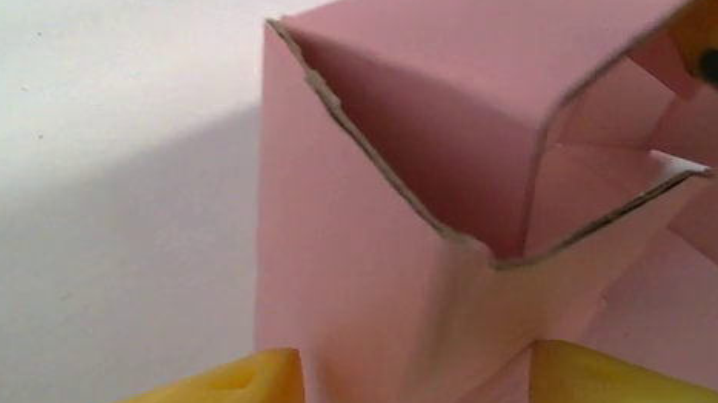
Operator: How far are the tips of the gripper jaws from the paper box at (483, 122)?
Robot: 4.4 cm
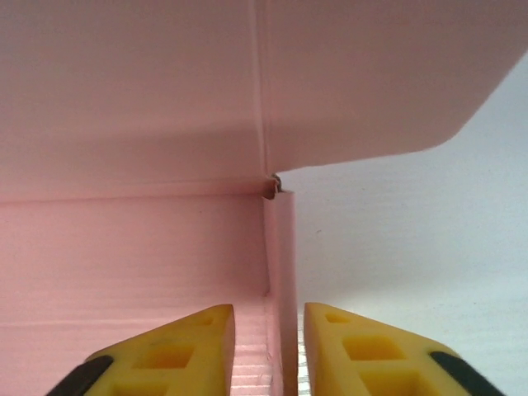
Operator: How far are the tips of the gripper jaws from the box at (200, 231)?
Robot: 3.9 cm
